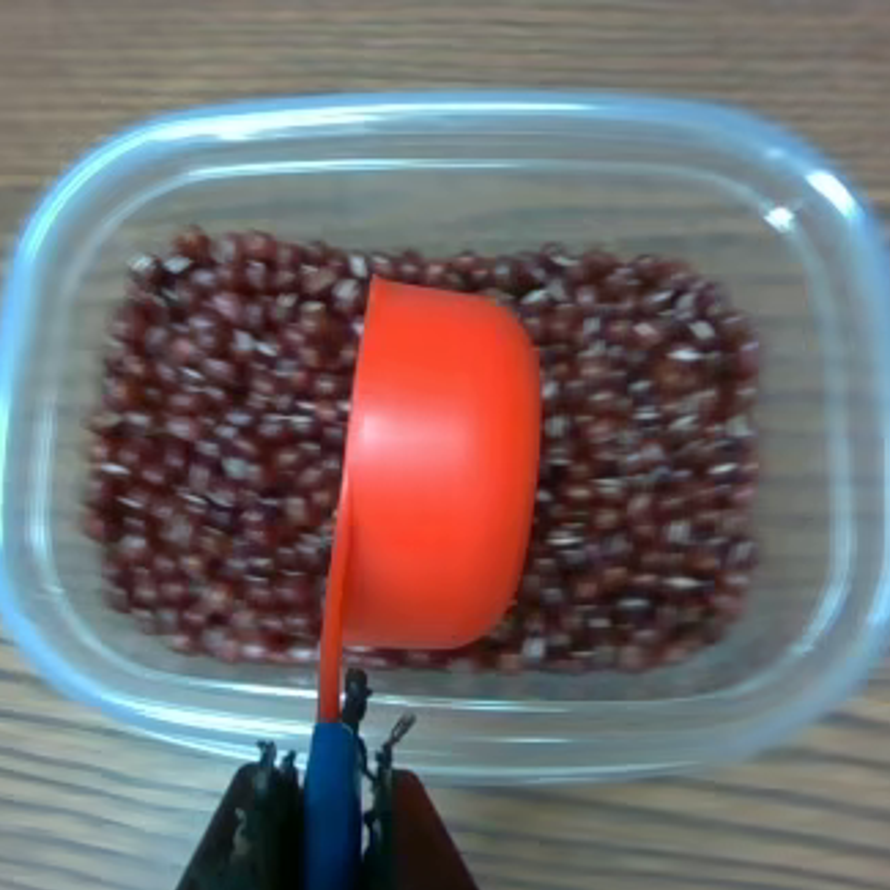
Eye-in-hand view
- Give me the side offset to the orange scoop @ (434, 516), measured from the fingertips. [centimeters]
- 1.1 centimeters to the right
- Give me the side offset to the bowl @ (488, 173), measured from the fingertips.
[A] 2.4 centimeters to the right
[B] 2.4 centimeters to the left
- A
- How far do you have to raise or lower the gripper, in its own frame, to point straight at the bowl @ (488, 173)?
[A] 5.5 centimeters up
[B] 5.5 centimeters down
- A
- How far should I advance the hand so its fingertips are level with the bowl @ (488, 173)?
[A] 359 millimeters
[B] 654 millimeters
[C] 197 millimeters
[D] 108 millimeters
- D
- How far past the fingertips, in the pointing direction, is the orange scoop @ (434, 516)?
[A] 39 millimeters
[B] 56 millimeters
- A
